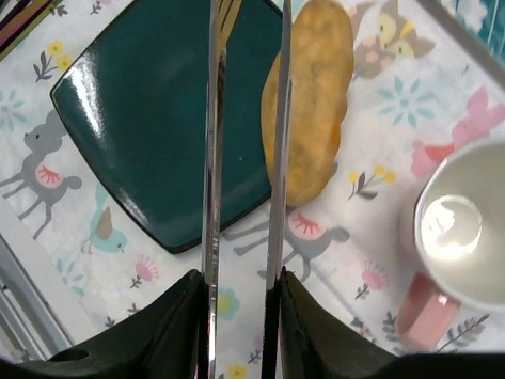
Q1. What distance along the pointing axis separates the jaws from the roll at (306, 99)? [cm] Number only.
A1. 14.7

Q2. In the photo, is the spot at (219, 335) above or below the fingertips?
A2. Below.

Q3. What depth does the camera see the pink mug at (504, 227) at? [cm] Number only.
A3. 26.0

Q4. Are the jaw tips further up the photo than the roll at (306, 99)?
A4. No.

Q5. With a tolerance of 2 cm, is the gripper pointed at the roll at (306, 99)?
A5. No.

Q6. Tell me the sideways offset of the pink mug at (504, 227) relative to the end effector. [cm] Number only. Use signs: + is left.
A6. -16.0

